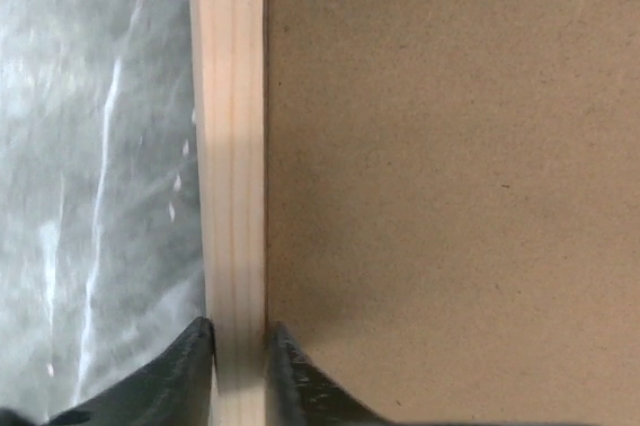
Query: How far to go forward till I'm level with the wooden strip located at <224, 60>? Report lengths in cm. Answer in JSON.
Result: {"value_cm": 2.5}
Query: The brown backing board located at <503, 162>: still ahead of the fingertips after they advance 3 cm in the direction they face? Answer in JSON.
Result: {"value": true}
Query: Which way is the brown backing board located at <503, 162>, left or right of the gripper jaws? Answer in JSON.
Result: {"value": "right"}
